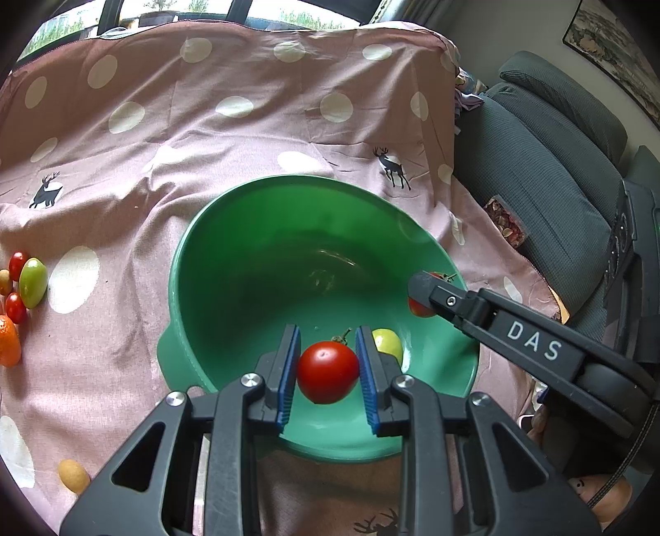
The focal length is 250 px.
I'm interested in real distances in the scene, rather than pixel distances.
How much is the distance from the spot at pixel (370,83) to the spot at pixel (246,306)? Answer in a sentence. The spot at pixel (246,306) lies at a distance from the spot at pixel (370,83) of about 50.8 centimetres.
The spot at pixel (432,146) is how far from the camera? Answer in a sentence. The spot at pixel (432,146) is at a depth of 50.3 centimetres.
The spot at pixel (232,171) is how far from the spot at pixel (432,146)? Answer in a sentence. A string stretched from the spot at pixel (432,146) to the spot at pixel (232,171) would measure 44.7 centimetres.
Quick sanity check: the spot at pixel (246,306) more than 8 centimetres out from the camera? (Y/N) Y.
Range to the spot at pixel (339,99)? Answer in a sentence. From the lens, the spot at pixel (339,99) is about 42.9 centimetres away.
